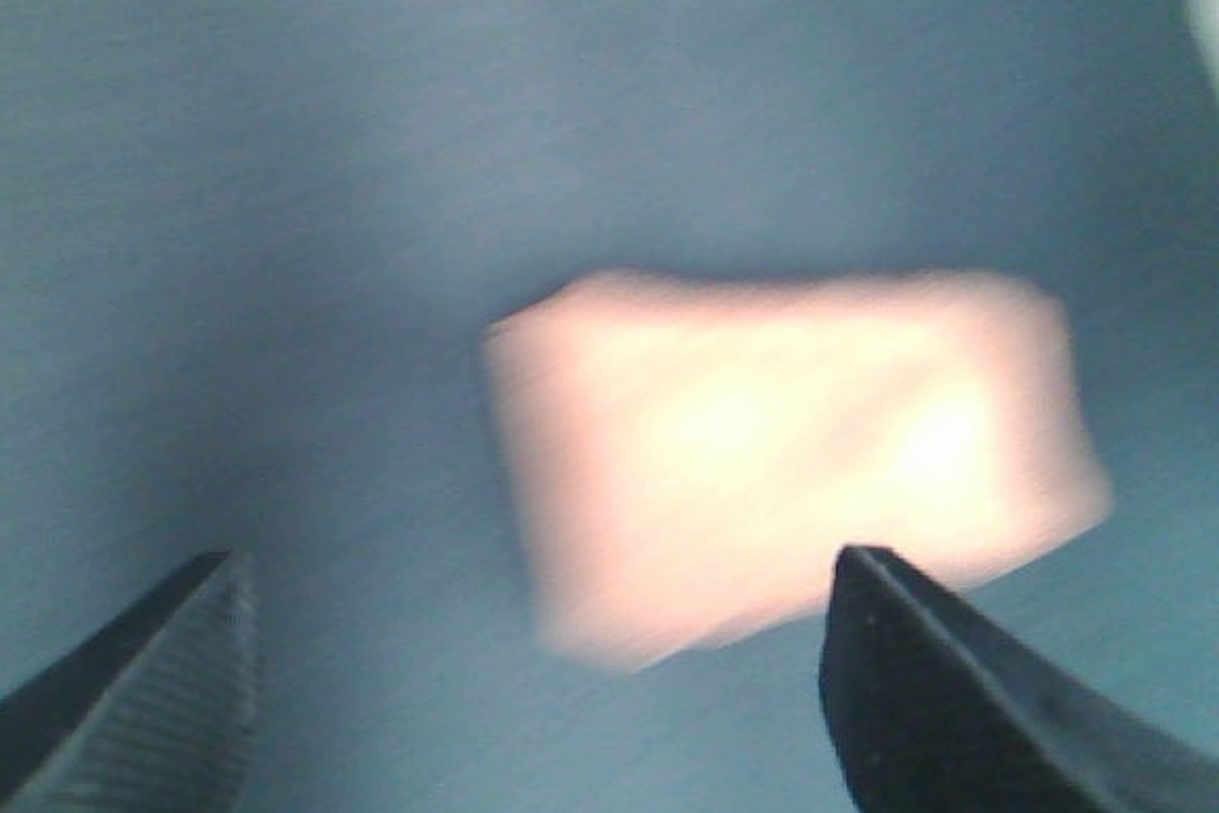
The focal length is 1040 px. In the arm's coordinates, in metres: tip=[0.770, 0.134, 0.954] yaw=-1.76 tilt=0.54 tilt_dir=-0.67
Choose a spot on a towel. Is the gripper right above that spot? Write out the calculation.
Towel: at (788, 447)
Spot straight below the gripper: (345, 520)
Offset right in the picture ~ 0.151 m
Offset up in the picture ~ 0.026 m
Picture right, in the arm's axes = (cos(yaw), sin(yaw)) = (cos(-1.76), sin(-1.76)) = (-0.188, -0.982)
Picture up, in the arm's axes = (-sin(yaw), cos(yaw)) = (0.982, -0.188)
Move = offset right * picture right + offset up * picture up = 0.151 * (-0.188, -0.982) + 0.026 * (0.982, -0.188) = (-0.003, -0.153) m
Goal = tip + move = (0.770, 0.134) + (-0.003, -0.153) = (0.767, -0.019) m
Distance to move = sqrt((-0.003)**2 + (-0.153)**2) = 0.153 m
Lined up (within 0.02 m)? 0.153 >= 0.02, so no
